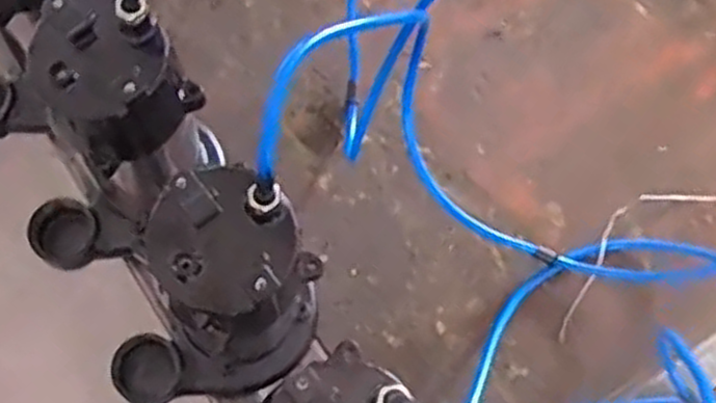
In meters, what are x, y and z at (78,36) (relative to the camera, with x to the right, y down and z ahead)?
(-0.167, -0.098, 0.468)

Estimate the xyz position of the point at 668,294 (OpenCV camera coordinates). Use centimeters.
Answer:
(26.2, 8.0, 72.1)

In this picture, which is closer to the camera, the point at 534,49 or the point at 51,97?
the point at 51,97

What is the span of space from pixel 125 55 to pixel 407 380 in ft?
1.17

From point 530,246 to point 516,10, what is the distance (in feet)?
0.79

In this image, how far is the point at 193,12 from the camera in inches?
29.81

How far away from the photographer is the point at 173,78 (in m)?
0.50

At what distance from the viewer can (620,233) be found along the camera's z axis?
73.8 cm

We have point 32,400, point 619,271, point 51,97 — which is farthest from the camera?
point 32,400

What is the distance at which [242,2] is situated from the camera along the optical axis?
2.502ft

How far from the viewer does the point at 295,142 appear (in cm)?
71.1

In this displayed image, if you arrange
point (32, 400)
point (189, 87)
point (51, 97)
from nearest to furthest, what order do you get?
point (51, 97) → point (189, 87) → point (32, 400)

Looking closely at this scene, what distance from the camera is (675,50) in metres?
0.81

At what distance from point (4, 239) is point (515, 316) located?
101.0 centimetres

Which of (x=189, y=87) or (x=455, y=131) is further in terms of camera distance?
(x=455, y=131)

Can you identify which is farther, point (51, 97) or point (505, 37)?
point (505, 37)

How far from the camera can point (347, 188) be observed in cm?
71.5

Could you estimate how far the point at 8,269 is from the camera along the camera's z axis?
4.494 ft

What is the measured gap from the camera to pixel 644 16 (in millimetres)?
815

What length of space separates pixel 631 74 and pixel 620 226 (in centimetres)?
15.3

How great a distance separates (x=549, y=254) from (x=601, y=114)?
0.526 ft

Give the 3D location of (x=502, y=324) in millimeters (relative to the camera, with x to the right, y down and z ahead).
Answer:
(116, 101, 673)

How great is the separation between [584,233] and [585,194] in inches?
1.40
